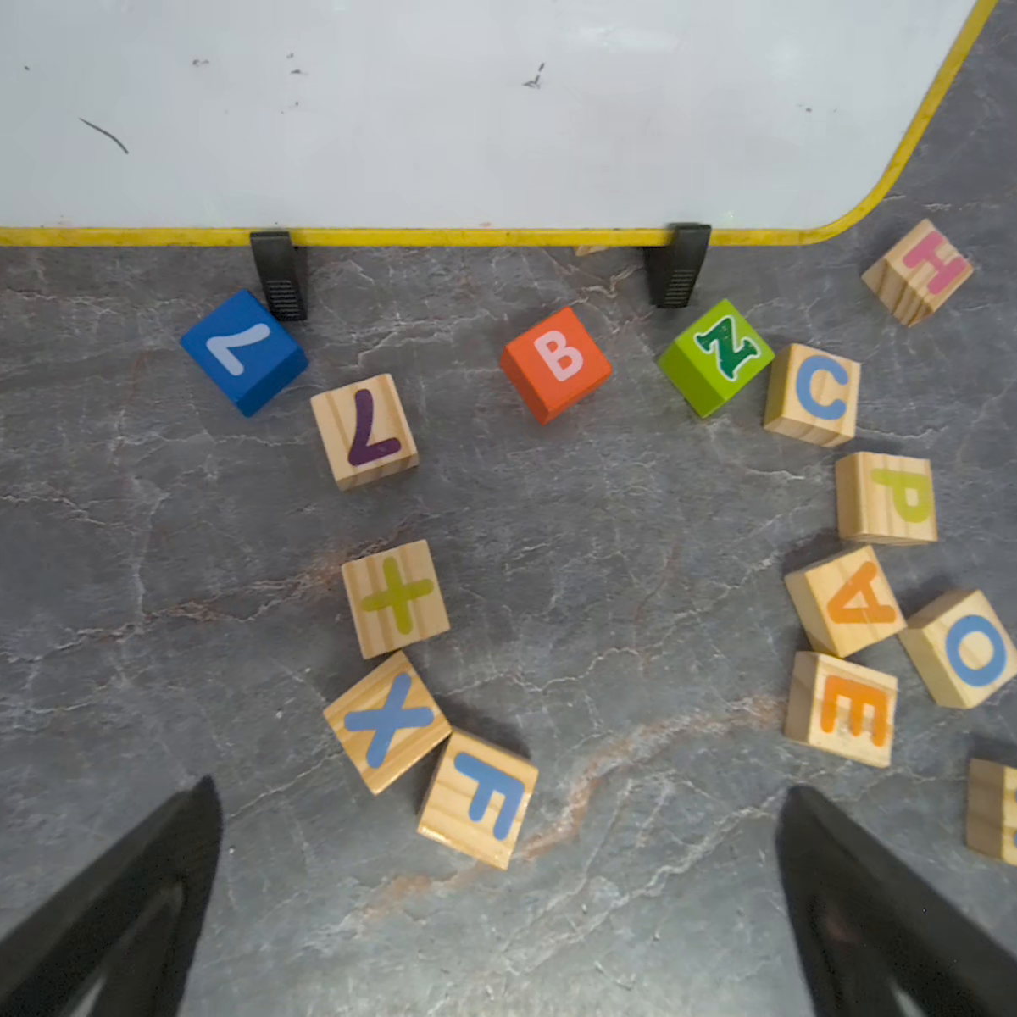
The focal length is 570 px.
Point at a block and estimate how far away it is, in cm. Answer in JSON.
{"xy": [482, 789], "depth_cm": 17.8}
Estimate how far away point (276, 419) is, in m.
0.21
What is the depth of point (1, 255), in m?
0.21
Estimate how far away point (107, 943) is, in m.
0.07
